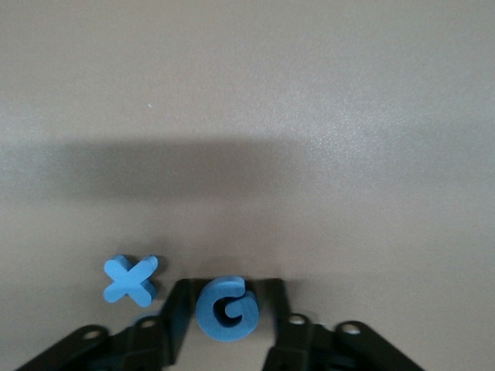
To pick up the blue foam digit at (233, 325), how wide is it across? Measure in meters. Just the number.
0.031
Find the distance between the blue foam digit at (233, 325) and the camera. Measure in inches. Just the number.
6.0
